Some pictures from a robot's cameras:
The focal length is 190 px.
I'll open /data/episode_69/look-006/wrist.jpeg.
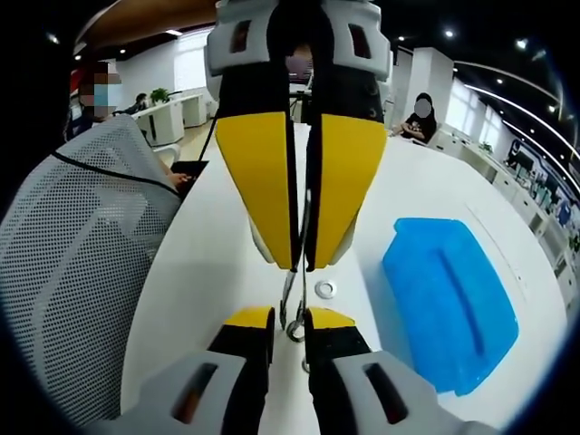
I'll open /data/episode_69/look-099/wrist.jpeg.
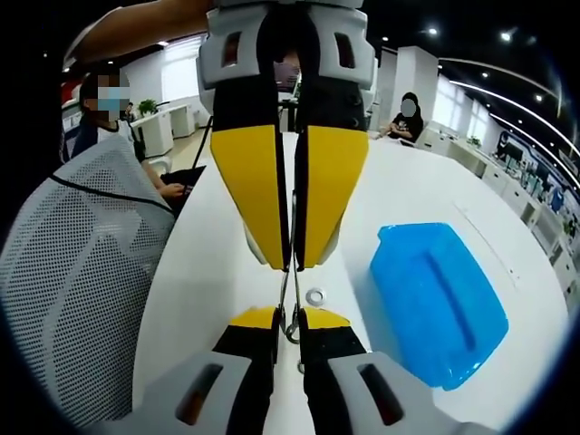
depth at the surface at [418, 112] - 158.4 centimeters.
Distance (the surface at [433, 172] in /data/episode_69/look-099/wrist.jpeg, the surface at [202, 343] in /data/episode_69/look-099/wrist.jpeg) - 70.5 centimeters.
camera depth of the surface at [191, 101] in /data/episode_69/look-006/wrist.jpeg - 296.5 centimeters.
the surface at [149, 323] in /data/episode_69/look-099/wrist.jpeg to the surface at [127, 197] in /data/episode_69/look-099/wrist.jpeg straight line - 15.0 centimeters.
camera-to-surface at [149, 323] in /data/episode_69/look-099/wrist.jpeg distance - 12.6 centimeters.
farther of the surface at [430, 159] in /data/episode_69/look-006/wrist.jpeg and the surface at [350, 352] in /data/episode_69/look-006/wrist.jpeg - The surface at [430, 159] in /data/episode_69/look-006/wrist.jpeg.
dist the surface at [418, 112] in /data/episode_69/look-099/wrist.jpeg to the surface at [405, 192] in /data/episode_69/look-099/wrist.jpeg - 209.2 centimeters.
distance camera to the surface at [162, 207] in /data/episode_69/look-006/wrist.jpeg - 20.9 centimeters.
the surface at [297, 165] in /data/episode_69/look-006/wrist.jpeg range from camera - 34.2 centimeters.
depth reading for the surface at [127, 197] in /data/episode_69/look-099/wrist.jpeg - 16.9 centimeters.
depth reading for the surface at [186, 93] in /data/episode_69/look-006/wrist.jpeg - 325.4 centimeters.
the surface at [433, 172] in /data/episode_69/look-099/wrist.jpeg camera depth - 49.2 centimeters.
